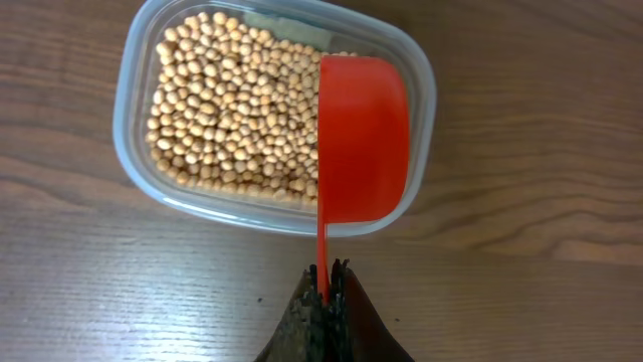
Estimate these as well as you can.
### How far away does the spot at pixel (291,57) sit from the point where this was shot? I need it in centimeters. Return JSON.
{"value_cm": 18.8}

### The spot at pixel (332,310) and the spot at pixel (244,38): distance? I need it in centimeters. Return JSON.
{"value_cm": 15.4}

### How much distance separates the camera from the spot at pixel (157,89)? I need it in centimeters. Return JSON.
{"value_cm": 16.5}

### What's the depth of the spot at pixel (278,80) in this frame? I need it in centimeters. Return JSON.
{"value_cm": 19.2}

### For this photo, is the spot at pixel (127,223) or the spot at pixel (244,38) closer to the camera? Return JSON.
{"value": "spot at pixel (244,38)"}

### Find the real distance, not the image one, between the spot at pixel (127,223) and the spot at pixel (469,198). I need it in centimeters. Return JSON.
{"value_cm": 26.2}

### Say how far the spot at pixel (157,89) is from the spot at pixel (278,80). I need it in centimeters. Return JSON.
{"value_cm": 6.6}

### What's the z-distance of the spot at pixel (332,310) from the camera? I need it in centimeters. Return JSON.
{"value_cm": 7.4}

